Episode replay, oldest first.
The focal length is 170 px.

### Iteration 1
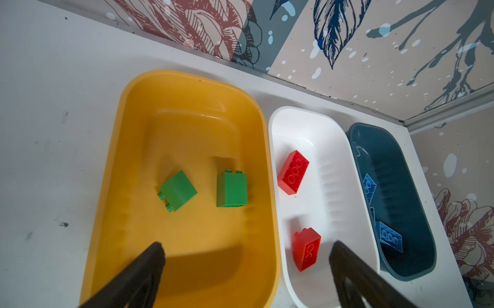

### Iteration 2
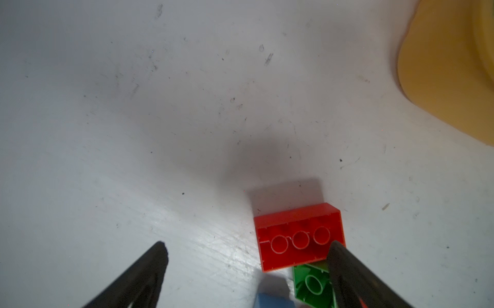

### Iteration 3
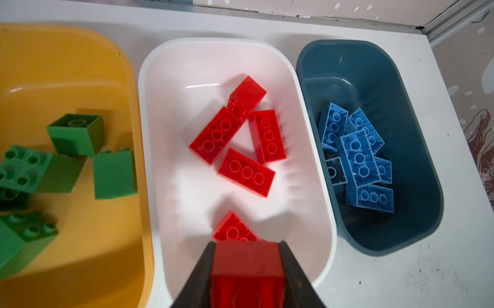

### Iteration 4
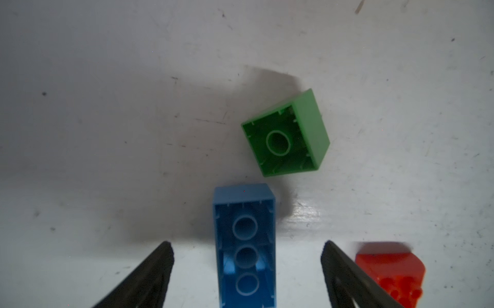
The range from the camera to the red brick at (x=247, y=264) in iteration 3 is 71 mm.
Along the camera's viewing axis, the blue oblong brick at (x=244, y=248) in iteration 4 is 95 mm out.
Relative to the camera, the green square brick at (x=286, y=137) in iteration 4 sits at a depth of 83 mm.
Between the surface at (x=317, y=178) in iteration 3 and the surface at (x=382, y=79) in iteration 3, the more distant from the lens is the surface at (x=382, y=79) in iteration 3.
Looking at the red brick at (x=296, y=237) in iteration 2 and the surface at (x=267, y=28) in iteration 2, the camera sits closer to the red brick at (x=296, y=237) in iteration 2.
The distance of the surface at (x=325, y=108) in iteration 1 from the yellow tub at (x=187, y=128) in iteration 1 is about 326 mm.
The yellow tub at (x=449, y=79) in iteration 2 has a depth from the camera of 112 mm.
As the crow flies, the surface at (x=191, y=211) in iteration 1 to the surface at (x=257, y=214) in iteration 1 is 83 mm.
